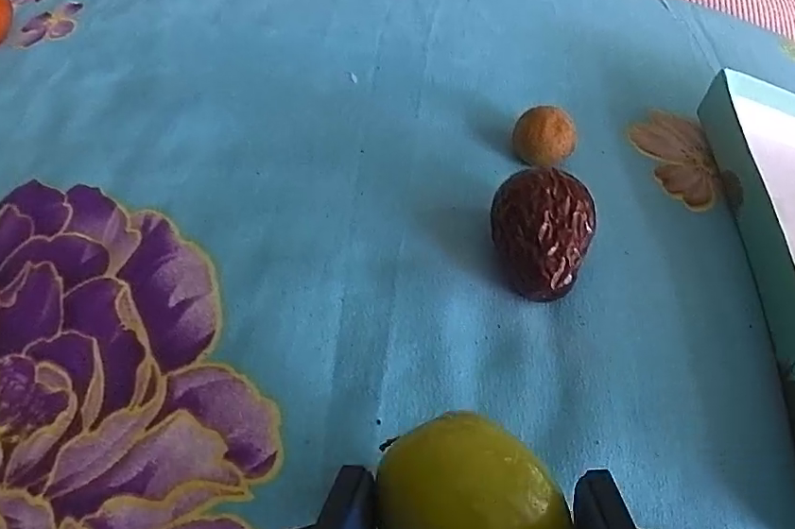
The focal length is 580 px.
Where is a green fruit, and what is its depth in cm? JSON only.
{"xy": [475, 523], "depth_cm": 10.4}
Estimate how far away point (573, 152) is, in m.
0.237
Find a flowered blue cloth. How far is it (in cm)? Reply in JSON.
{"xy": [233, 193], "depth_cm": 18.6}
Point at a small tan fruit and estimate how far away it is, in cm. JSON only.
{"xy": [542, 133], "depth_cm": 21.6}
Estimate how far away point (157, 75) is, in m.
0.211
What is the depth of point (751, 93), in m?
0.258
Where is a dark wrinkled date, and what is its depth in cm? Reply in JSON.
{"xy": [542, 232], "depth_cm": 17.6}
